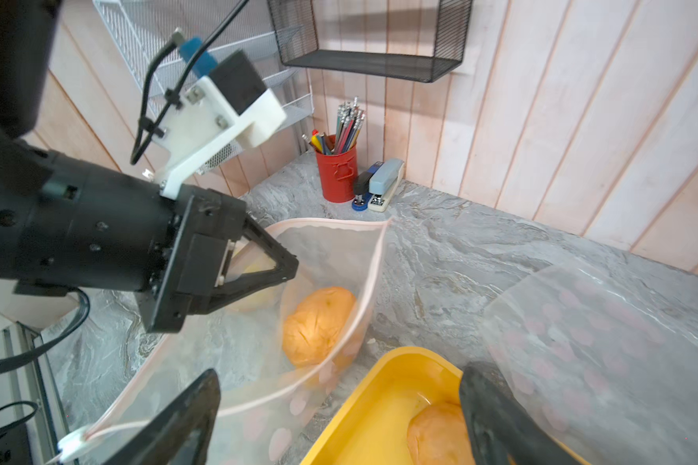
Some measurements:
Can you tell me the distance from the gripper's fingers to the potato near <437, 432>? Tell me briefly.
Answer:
About 23.7 cm straight-line.
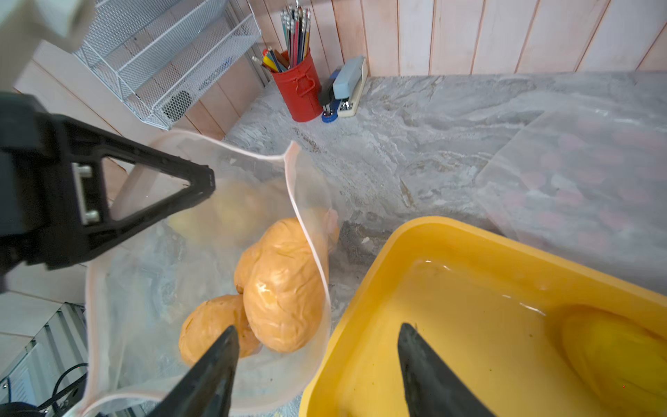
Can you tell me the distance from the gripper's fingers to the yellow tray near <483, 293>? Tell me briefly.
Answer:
About 25.0 cm straight-line.
